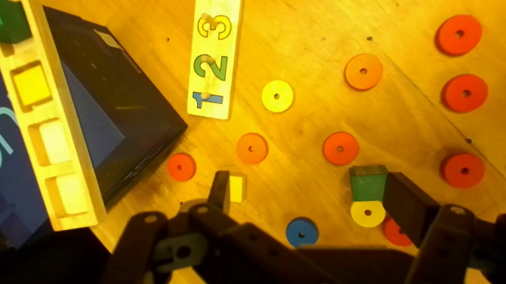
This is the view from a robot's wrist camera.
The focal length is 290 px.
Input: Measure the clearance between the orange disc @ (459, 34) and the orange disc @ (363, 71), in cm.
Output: 5.1
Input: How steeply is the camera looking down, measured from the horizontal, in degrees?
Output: 73
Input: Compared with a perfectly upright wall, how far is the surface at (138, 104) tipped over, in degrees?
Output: 1
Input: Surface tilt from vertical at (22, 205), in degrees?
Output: 89
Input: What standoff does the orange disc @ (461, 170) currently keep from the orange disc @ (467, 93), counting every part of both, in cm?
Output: 4.2
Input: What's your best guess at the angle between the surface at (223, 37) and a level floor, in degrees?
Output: 1
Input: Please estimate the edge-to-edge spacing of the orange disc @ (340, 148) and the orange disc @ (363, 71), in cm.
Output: 4.8
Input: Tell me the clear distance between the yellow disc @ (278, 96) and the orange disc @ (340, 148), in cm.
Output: 5.5
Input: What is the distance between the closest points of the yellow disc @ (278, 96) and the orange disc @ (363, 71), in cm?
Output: 5.7
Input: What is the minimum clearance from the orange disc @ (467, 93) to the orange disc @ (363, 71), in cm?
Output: 5.9
